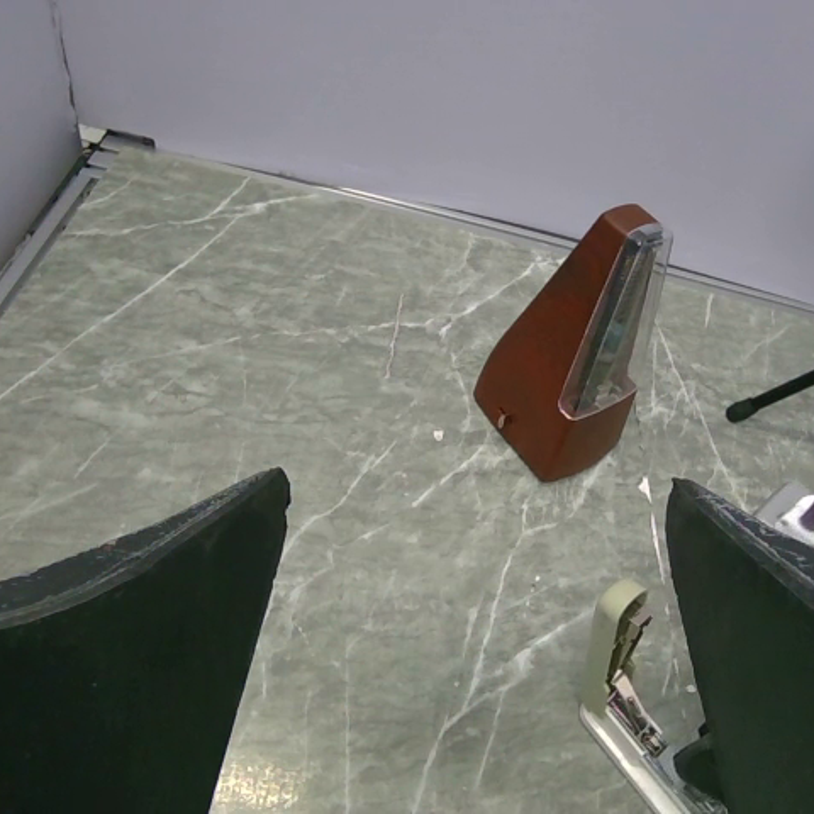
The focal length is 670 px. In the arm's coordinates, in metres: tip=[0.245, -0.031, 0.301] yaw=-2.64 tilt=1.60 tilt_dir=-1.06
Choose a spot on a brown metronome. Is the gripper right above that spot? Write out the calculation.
Brown metronome: pixel (555, 389)
Spot straight below the gripper: (327, 777)
Gap right in the image: about 0.109 m
Gap up in the image: about 0.243 m
Image right, in the arm's axes = (cos(yaw), sin(yaw)) = (cos(-2.64), sin(-2.64)) = (-0.877, -0.481)
Image up, in the arm's axes = (-sin(yaw), cos(yaw)) = (0.481, -0.877)
Move = gap right * image right + gap up * image up = 0.109 * (-0.877, -0.481) + 0.243 * (0.481, -0.877) = (0.021, -0.266) m
Target = tip + move = (0.245, -0.031) + (0.021, -0.266) = (0.266, -0.297) m
Length of the move = sqrt(0.021^2 + (-0.266)^2) = 0.267 m
Lined up (within 0.02 m)? 0.267 >= 0.02, so no
